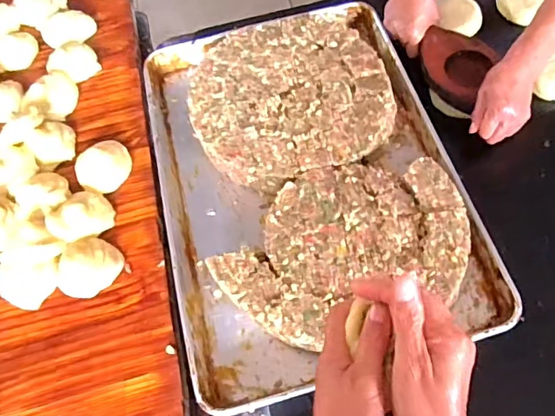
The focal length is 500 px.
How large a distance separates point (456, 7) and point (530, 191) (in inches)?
14.51

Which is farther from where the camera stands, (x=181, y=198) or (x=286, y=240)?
(x=181, y=198)

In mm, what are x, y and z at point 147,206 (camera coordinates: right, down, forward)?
(-184, -2, 738)

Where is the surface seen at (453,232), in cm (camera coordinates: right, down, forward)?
(22.5, 3.2, 62.7)

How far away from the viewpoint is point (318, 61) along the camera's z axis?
0.802 meters

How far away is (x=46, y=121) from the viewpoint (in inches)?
32.16

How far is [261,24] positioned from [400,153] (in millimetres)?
326

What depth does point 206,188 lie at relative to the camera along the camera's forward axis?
30.58 inches

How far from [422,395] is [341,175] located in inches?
16.03

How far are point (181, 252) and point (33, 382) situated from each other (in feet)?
0.761

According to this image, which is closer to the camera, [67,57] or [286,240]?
[286,240]

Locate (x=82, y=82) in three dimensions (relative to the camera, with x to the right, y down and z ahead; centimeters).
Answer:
(-32.3, -20.9, 86.9)

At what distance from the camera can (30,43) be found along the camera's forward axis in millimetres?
928

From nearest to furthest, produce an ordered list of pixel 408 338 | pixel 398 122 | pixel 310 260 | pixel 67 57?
pixel 408 338 < pixel 310 260 < pixel 398 122 < pixel 67 57

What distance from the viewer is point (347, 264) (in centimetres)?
62.6

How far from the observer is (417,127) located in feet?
2.519

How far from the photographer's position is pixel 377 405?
341mm

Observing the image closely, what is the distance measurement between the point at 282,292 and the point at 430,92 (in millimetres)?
438

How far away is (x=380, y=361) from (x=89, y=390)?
0.413 m

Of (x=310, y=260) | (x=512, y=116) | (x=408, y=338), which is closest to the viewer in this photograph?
(x=408, y=338)

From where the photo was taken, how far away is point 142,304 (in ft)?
2.184

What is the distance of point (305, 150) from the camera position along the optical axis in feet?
2.368

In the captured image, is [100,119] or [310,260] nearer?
[310,260]
